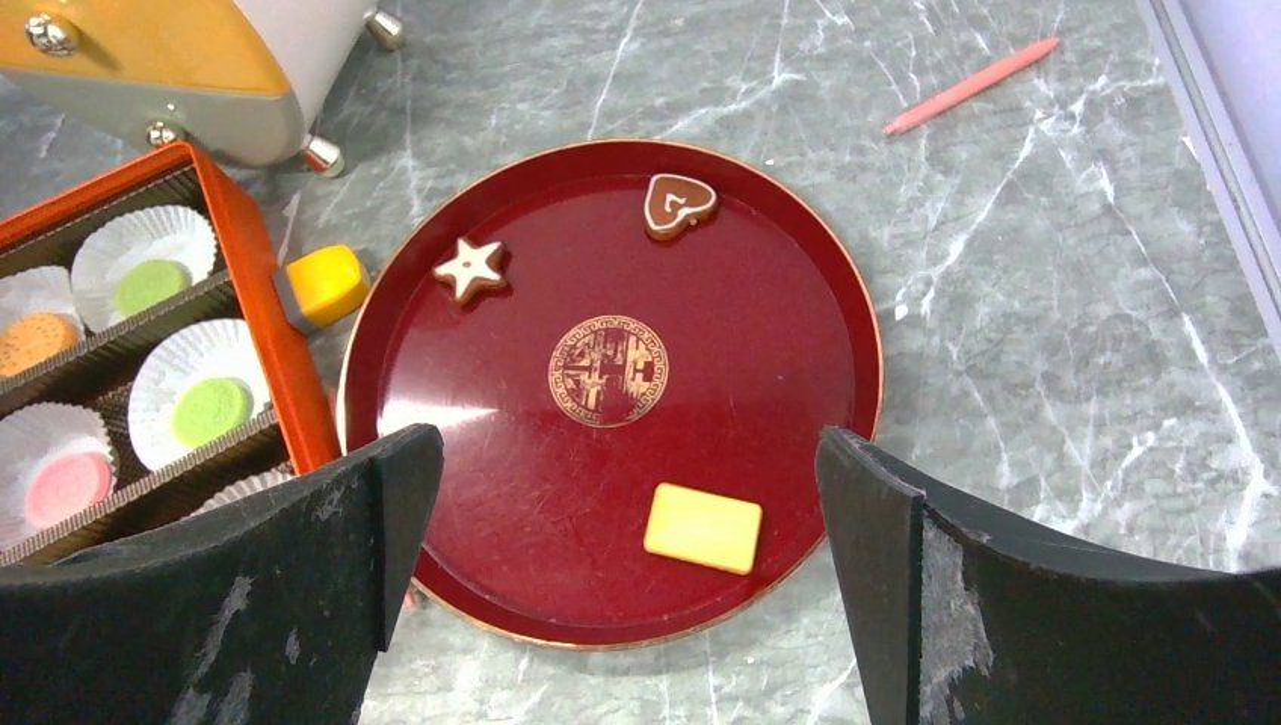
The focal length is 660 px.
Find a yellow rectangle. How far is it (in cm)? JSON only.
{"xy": [703, 526], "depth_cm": 33.4}
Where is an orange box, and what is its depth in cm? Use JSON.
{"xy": [275, 340], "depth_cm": 36.8}
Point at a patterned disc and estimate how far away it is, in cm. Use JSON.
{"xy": [609, 370], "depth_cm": 38.4}
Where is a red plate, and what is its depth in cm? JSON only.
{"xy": [787, 348], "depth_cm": 37.7}
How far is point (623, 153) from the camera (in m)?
0.426
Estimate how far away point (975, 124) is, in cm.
43.1
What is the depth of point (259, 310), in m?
0.369
